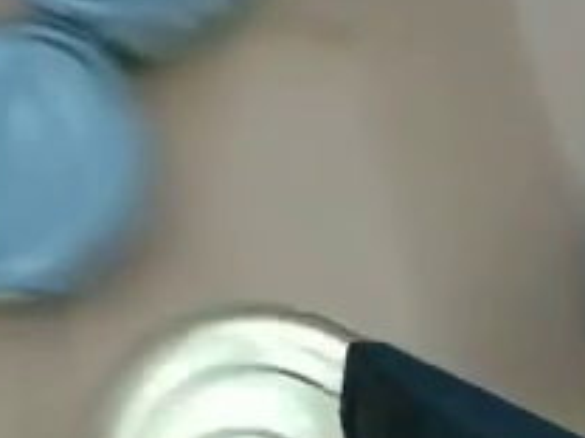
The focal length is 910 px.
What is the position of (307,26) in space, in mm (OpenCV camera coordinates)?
(3, -59, 291)

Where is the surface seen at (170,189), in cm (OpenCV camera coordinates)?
(-3.7, -0.9, 27.6)

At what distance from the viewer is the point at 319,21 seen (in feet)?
0.96

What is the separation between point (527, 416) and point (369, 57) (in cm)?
20.7

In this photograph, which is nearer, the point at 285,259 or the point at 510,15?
the point at 285,259

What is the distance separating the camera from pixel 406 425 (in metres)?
0.09

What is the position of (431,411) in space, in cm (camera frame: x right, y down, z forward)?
(1.2, 1.8, 9.0)

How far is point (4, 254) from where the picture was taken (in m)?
0.24

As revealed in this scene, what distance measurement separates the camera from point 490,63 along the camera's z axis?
0.28 m

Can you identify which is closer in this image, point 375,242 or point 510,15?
point 375,242

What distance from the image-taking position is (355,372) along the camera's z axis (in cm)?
10.7

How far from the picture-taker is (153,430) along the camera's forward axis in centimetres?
21.3

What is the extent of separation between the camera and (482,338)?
25.8cm

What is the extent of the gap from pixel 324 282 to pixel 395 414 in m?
0.17

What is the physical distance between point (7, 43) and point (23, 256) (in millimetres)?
68

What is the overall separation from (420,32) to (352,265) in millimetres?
75

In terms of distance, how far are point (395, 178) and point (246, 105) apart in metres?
0.05

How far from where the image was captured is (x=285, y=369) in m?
0.22

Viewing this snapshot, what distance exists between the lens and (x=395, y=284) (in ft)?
0.86

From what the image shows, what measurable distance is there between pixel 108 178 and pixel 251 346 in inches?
2.55
